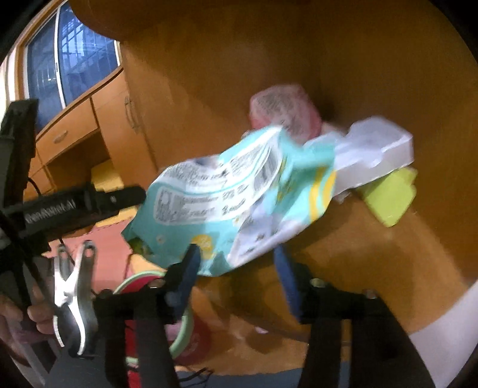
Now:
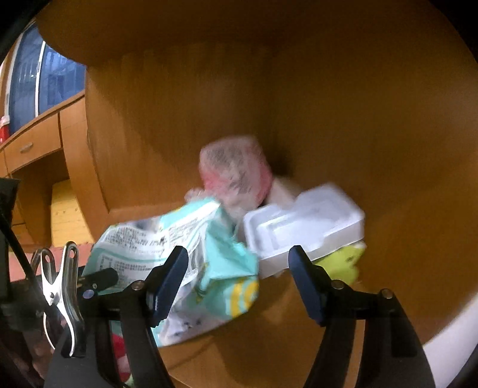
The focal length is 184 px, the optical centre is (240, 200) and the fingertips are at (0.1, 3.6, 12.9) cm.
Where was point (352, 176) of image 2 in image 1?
[396, 106]
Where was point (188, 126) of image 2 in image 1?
[234, 79]
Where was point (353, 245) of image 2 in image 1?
[407, 166]
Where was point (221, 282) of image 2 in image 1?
[299, 182]
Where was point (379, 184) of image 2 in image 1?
[421, 107]
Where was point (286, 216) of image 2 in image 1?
[343, 145]
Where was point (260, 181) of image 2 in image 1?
[310, 123]
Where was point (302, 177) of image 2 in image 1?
[349, 116]
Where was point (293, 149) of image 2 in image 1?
[338, 91]
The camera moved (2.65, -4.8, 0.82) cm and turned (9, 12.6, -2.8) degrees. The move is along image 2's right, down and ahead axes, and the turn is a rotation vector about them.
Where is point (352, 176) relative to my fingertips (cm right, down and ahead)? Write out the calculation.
In image 1: (396, 106)
Lens distortion: too large to triangulate
Depth by eye ~ 18.2 cm
Right of the camera ~ 12.9 cm
Down from the camera ~ -2.7 cm
From the fingertips = (right, down, depth) - fingertips = (12.9, -2.7, 18.2) - (0.1, 3.6, 12.9) = (12.8, -6.3, 5.3) cm
Between the fingers? no
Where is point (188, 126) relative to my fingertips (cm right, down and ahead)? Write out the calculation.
In image 1: (234, 79)
Lens distortion: too large to triangulate
Depth by eye ~ 29.6 cm
Right of the camera ~ -9.2 cm
Down from the camera ~ -13.0 cm
From the fingertips = (right, down, depth) - fingertips = (-9.2, -13.0, 29.6) - (0.1, 3.6, 12.9) = (-9.3, -16.6, 16.7) cm
Between the fingers? no
